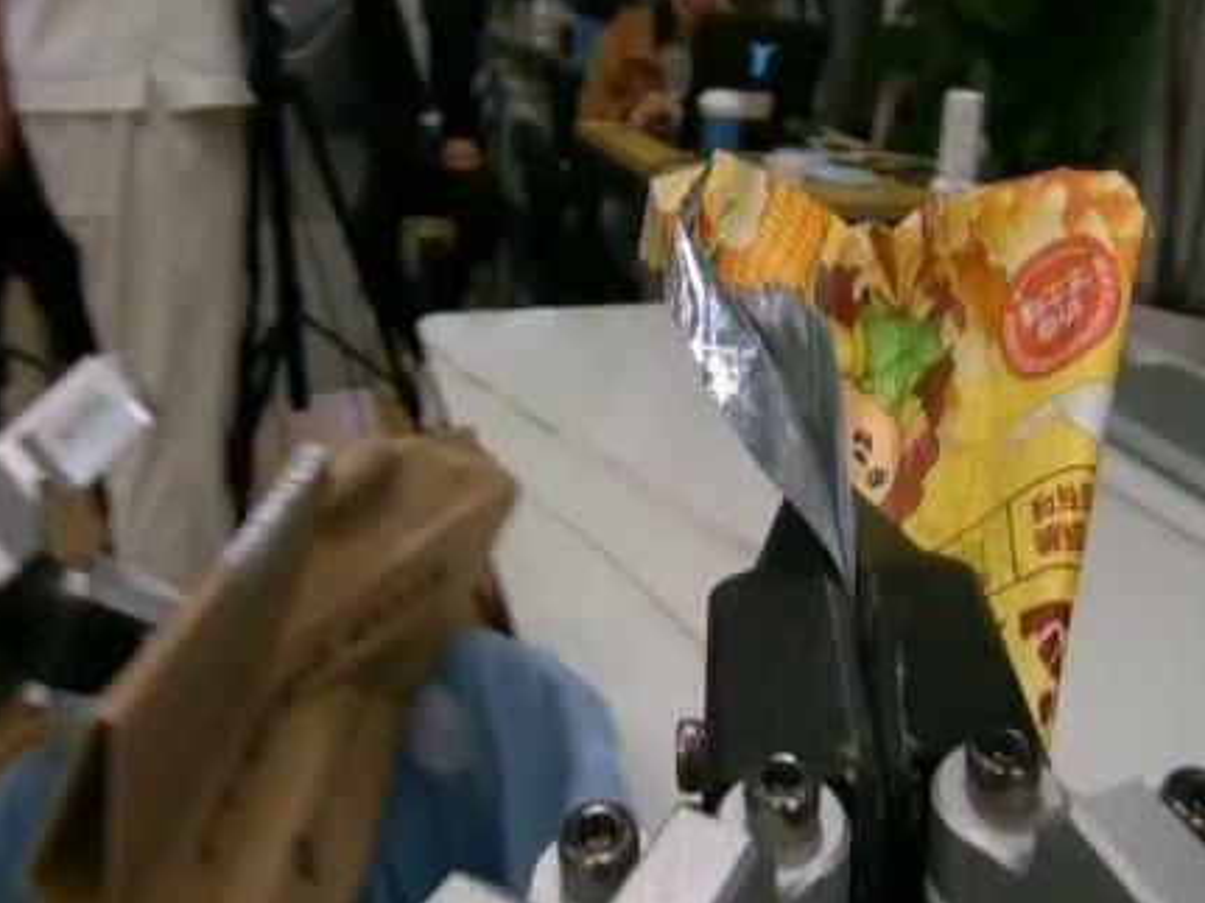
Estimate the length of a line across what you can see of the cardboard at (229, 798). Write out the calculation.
Real span ≈ 9.5 cm
Edge pixels: (81, 740), (367, 853)
Span in the image = √((367 - 81)² + (853 - 740)²) = 308 px
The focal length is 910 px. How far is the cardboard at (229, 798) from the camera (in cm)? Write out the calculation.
Depth = focal length · real span / span in the image = 910 · 9.5 / 308 = 28.1 cm
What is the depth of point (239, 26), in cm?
124.7
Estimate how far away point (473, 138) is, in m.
2.77
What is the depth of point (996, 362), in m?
0.13
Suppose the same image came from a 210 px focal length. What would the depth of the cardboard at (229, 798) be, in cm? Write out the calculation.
Depth = focal length · real span / span in the image = 210 · 9.5 / 308 = 6.5 cm
